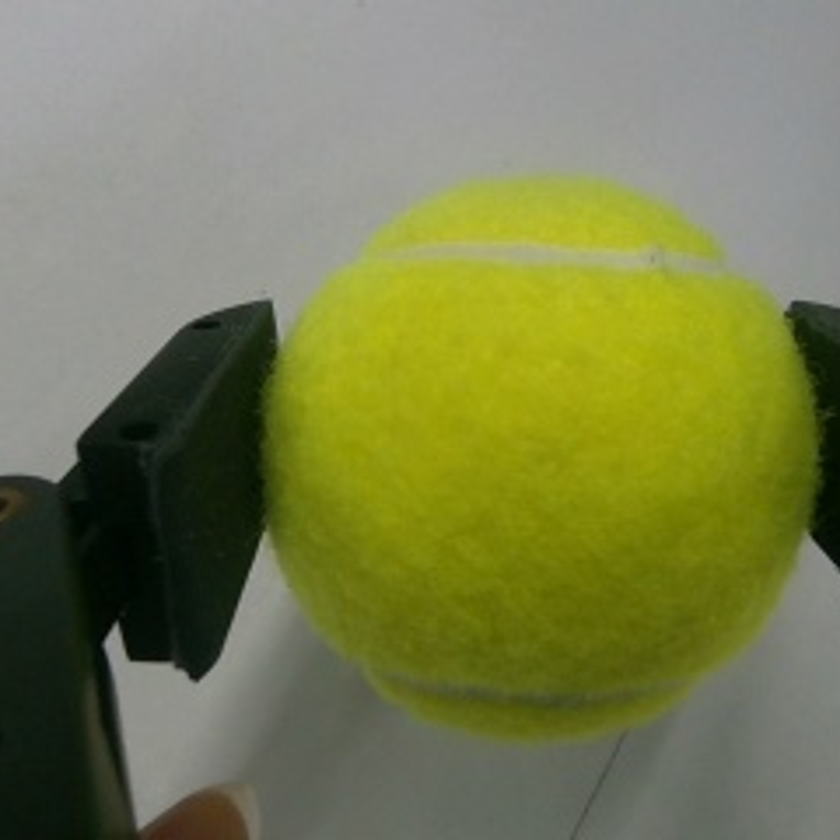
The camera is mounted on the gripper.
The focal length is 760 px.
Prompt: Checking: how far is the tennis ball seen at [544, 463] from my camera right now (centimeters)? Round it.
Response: 6 centimetres

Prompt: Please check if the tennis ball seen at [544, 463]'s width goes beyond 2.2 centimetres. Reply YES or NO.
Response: YES

